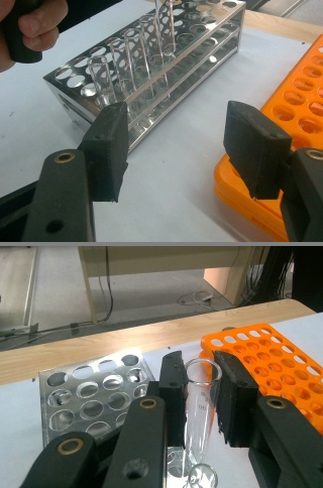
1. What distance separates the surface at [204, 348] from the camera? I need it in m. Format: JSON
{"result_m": 0.30}
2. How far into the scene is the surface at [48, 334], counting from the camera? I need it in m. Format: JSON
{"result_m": 1.51}
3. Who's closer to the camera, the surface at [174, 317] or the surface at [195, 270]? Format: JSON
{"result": "surface at [174, 317]"}
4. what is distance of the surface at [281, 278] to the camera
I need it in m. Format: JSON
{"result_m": 1.32}
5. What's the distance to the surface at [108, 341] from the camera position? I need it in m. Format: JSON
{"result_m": 0.40}
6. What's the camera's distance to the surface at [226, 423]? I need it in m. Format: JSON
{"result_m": 0.08}
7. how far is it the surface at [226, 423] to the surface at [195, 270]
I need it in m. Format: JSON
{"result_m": 2.58}
